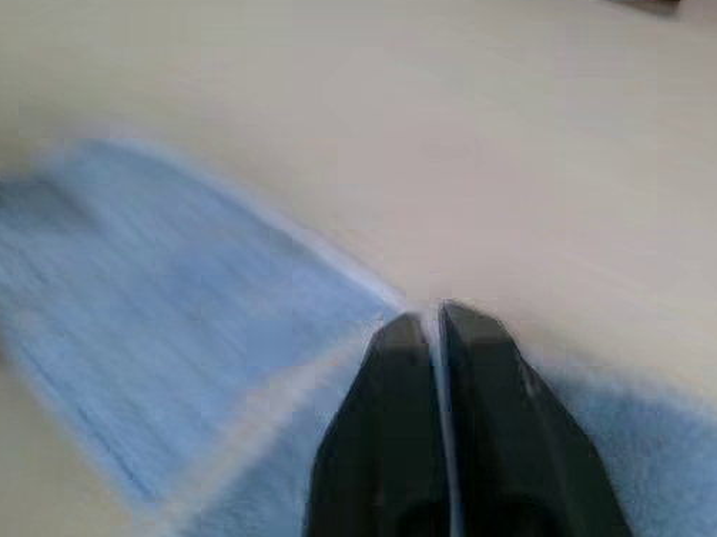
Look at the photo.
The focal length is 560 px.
* **nearer item, the surface at 565,422 vs the surface at 154,329:** the surface at 565,422
* **est. distance the surface at 278,261 to the surface at 245,225:** 2.9 cm
* **depth order the surface at 278,261 vs the surface at 418,331 - farther:** the surface at 278,261
* **farther of the surface at 141,328 and the surface at 245,225:** the surface at 245,225
* **distance the surface at 418,331 to the surface at 150,436:** 13.4 cm
* **the surface at 150,436 distance from viewpoint:** 18.4 cm
* **the surface at 141,328 / the surface at 154,329 distance:** 0.5 cm
